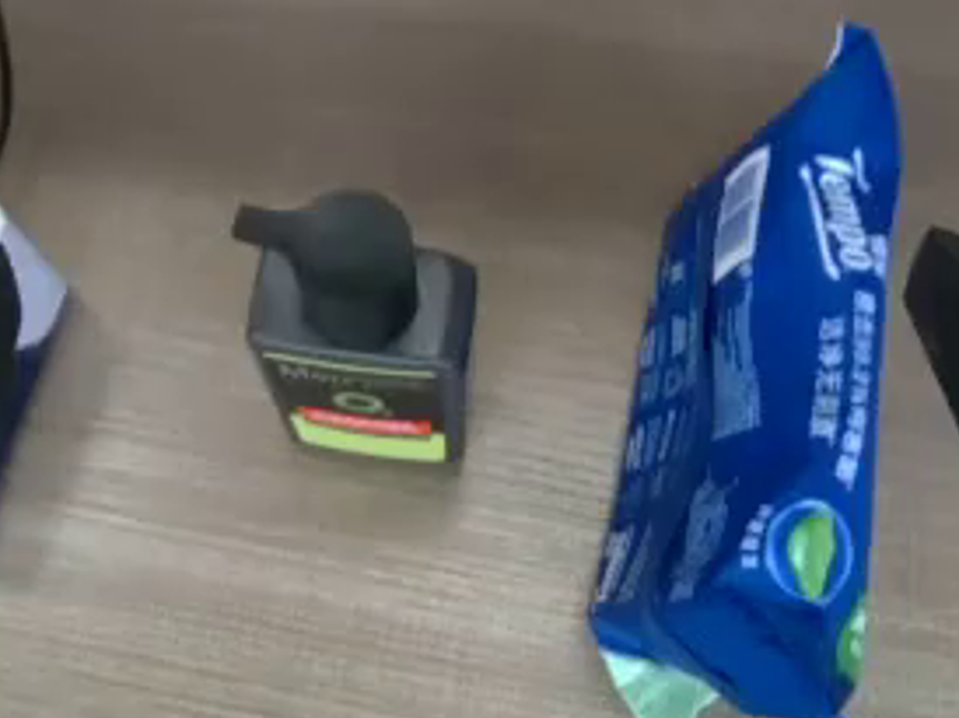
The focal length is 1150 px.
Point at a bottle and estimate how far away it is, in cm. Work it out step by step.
Pixel: (362, 299)
Endpoints: (250, 315), (470, 332)
Apparent size = sqrt((470 - 250)^2 + (332 - 315)^2) = 221 px
Actual size ≈ 6.1 cm
Distance = focal length * actual size / apparent size = 1150 * 6.1 / 221 = 31.7 cm
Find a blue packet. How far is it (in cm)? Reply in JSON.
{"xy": [736, 551], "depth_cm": 28.8}
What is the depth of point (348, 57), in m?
0.474
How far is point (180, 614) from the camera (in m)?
0.390
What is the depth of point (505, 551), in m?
0.393
